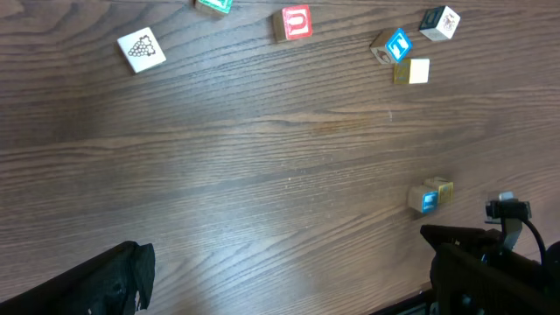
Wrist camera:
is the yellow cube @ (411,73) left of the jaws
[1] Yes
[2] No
2
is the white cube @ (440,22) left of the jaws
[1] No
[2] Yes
1
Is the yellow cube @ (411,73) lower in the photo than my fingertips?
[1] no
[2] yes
1
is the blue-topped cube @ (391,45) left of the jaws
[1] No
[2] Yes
1
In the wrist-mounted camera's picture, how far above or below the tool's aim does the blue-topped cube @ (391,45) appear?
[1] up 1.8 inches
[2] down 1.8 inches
1
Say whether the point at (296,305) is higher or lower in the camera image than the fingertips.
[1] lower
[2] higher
1
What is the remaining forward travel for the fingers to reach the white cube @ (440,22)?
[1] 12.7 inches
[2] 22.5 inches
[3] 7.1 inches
1
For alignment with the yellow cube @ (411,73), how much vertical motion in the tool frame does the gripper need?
up 0.4 inches
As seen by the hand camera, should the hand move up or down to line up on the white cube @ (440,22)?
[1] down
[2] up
2
